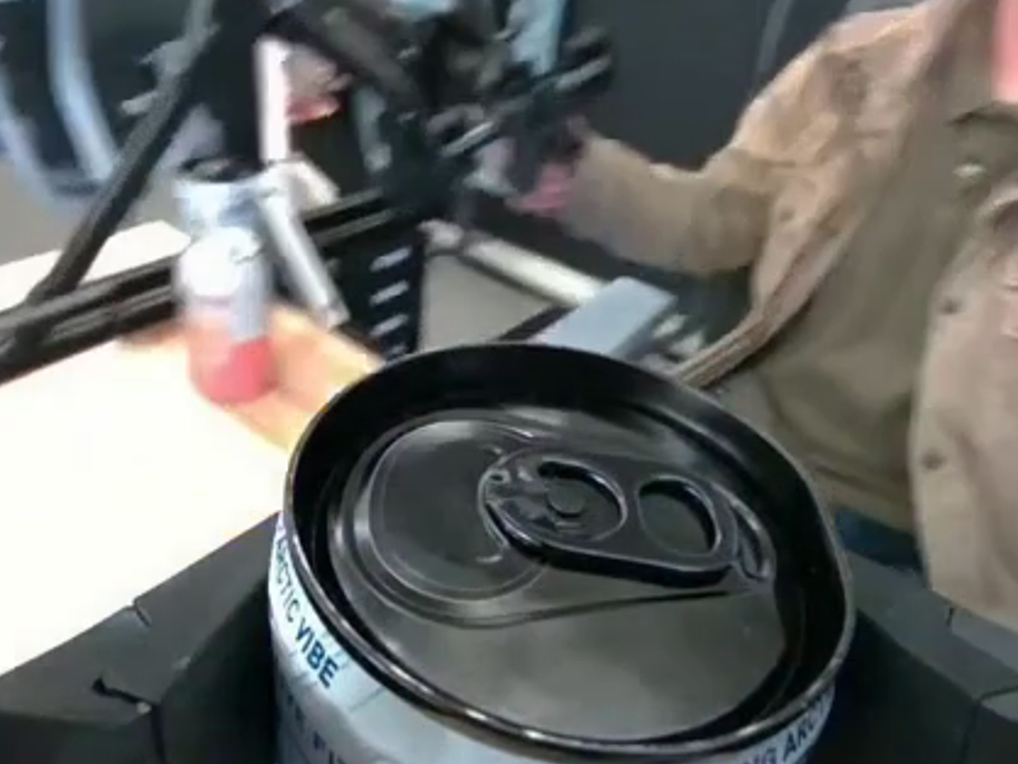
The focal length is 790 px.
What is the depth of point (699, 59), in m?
2.021
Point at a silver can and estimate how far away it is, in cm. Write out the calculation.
Location: (555, 604)
Endpoints: (269, 593), (850, 593)
Span in the image = 850 - 269 = 581 px
Real span: about 5.7 cm
Depth = focal length * real span / span in the image = 790 * 5.7 / 581 = 7.8 cm
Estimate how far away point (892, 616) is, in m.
0.073
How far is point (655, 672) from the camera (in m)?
0.072
